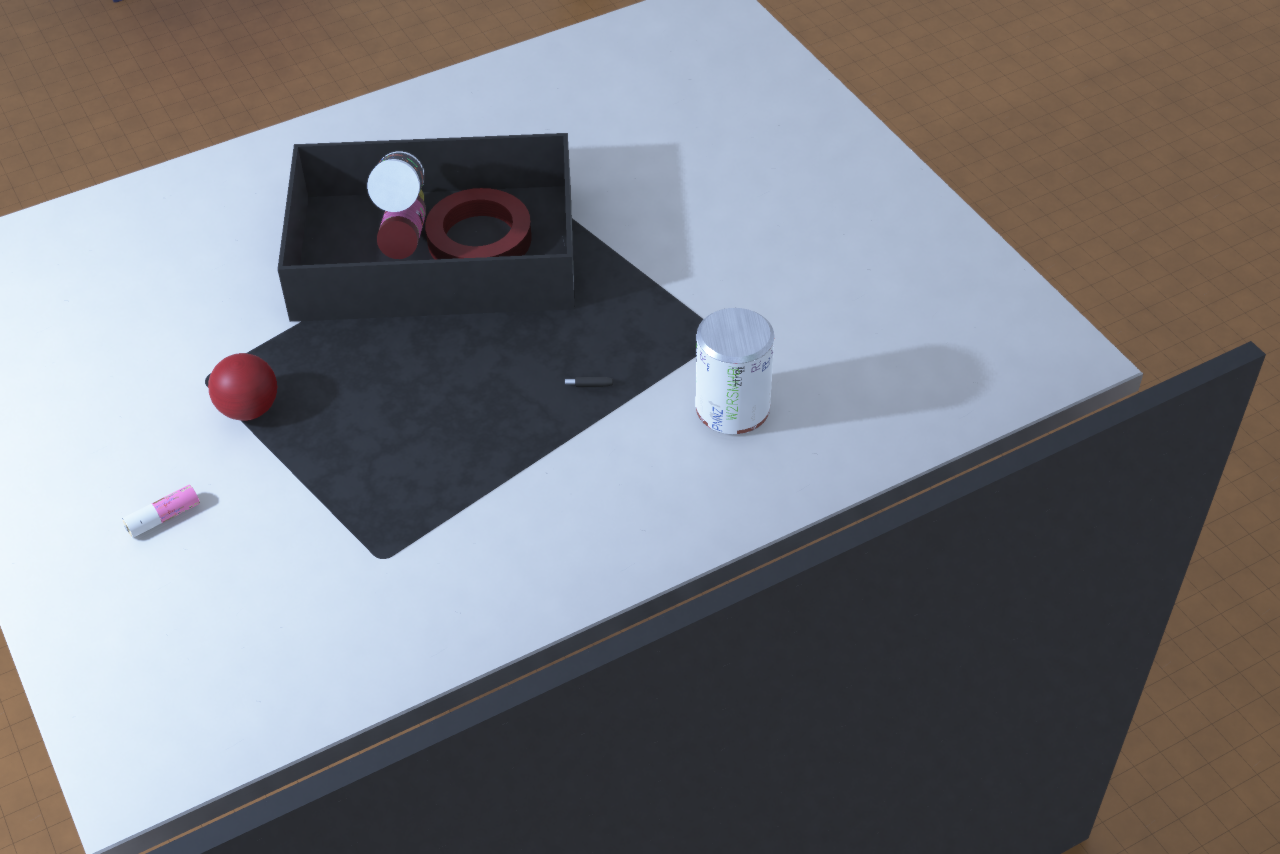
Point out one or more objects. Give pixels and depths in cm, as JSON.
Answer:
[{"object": "battery", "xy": [160, 511], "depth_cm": 163.6}, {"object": "ball", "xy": [242, 386], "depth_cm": 168.6}]

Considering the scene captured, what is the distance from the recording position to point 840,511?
1.649 m

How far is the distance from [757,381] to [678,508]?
0.143 meters

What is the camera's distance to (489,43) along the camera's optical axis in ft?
11.338

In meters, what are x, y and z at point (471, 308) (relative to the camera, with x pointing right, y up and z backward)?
(-0.177, 0.124, -1.825)

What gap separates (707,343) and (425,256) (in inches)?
15.63

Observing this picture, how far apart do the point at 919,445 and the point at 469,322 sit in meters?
0.485

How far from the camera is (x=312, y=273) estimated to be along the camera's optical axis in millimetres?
1777

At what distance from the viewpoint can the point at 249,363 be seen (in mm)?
1697

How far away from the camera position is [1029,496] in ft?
5.096

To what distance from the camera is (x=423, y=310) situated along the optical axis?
182.4 centimetres

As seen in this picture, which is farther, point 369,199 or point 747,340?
point 369,199

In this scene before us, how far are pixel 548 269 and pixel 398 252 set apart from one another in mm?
162

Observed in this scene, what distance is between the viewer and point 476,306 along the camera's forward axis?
1.823m

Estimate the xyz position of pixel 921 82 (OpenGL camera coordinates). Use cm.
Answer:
(54.3, 66.4, -335.3)

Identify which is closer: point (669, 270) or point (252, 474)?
point (252, 474)

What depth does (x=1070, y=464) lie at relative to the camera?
155.1 cm

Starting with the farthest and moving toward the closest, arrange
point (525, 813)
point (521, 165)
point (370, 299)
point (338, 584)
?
point (521, 165) → point (370, 299) → point (338, 584) → point (525, 813)
